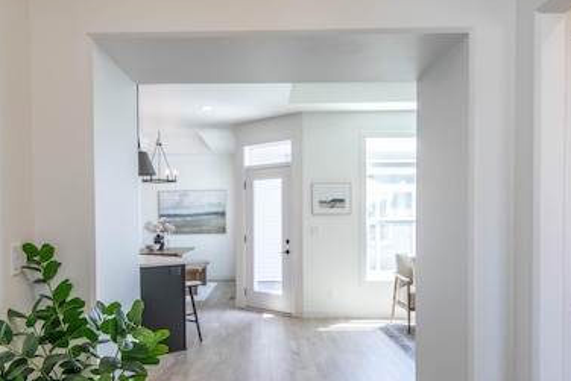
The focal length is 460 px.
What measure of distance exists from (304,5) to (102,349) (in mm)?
1784

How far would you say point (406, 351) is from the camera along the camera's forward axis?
4614 mm

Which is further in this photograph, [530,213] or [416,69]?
[416,69]

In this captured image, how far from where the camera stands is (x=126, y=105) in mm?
2490

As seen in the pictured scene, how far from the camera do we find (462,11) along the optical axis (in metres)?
2.07

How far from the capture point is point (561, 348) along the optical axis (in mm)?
1822

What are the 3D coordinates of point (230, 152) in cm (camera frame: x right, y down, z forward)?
(-118, -76, 965)

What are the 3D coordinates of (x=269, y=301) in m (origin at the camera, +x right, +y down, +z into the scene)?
(-0.24, 1.60, 6.49)

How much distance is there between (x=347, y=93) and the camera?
5.42m

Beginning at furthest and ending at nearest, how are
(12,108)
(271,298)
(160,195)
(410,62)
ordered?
(160,195) → (271,298) → (410,62) → (12,108)

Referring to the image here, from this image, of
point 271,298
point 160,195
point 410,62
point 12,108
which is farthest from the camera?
point 160,195

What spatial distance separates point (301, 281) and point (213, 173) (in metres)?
4.25

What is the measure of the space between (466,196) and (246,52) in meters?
1.19

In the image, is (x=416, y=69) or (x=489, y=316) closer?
(x=489, y=316)

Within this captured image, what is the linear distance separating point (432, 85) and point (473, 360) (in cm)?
138

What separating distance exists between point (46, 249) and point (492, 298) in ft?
6.01

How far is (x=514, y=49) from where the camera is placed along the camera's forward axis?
6.73 ft

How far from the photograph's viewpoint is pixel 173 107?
601 centimetres

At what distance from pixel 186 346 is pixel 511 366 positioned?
344 cm

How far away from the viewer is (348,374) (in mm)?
3880

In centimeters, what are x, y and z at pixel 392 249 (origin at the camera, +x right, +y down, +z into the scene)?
(145, 83, 636)

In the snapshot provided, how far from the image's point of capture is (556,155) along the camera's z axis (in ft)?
6.16
